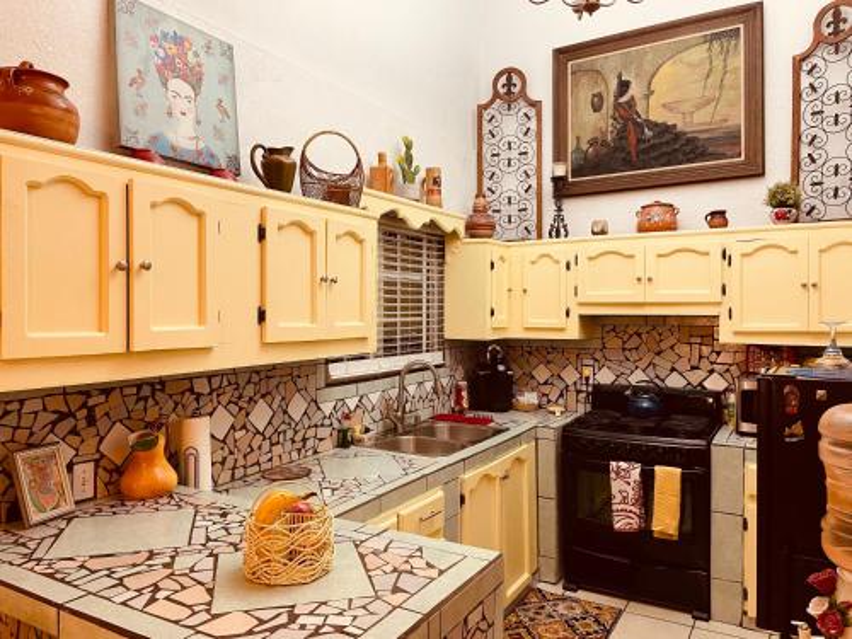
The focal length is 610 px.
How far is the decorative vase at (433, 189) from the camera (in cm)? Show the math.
Edge pixels: (432, 167), (432, 206)
True span: about 23.5 cm
Span in pixels = 206 - 167 = 39 px
Distance = focal length * true span / span in pixels = 610 * 23.5 / 39 = 367.6 cm
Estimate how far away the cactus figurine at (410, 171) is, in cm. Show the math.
Edge pixels: (407, 135), (411, 199)
True span: about 36.1 cm
Span in pixels = sqrt((411 - 407)^2 + (199 - 135)^2) = 64 px
Distance = focal length * true span / span in pixels = 610 * 36.1 / 64 = 344.1 cm
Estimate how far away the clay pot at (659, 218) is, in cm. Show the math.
Edge pixels: (636, 215), (678, 215)
True span: about 25.1 cm
Span in pixels = 678 - 636 = 42 px
Distance = focal length * true span / span in pixels = 610 * 25.1 / 42 = 364.5 cm
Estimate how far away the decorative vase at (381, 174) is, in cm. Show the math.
Edge pixels: (384, 151), (380, 191)
True span: about 21.1 cm
Span in pixels = sqrt((384 - 380)^2 + (191 - 151)^2) = 40 px
Distance = focal length * true span / span in pixels = 610 * 21.1 / 40 = 321.8 cm
